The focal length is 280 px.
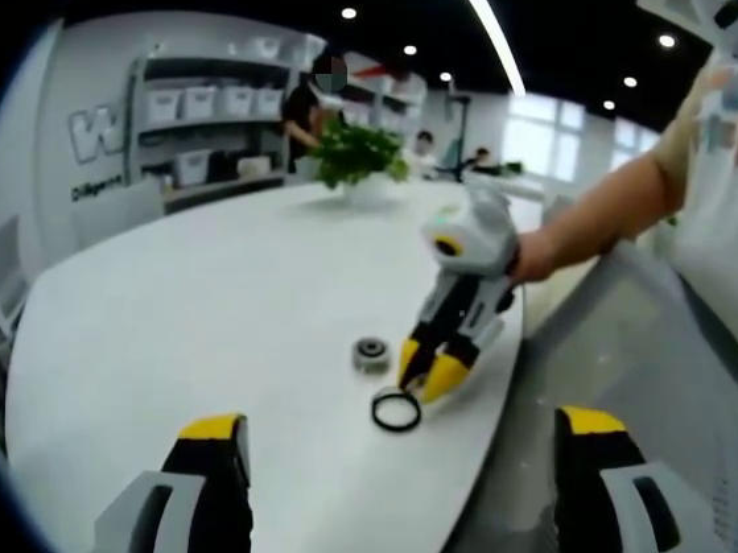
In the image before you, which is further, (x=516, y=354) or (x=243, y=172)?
(x=243, y=172)

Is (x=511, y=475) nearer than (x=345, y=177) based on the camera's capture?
Yes

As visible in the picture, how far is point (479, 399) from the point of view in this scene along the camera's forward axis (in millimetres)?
250

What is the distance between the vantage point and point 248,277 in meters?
0.465

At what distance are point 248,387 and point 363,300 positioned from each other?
21.4 cm

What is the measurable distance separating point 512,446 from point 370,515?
5.99 inches

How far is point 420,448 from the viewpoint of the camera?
0.668 feet

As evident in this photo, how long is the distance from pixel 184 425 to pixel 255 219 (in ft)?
2.292

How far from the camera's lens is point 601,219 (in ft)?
0.746

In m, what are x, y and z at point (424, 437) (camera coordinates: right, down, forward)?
(0.046, 0.141, 0.214)

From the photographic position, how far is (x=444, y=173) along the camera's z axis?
6.693ft

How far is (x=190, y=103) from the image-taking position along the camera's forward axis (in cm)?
145.8

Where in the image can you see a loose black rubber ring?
(375, 412)

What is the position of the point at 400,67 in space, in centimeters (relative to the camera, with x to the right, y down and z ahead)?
(41.6, -336.5, 359.2)

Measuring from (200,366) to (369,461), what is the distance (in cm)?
21.6

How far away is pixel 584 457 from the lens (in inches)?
2.11

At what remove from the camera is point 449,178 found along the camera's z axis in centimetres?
206.7
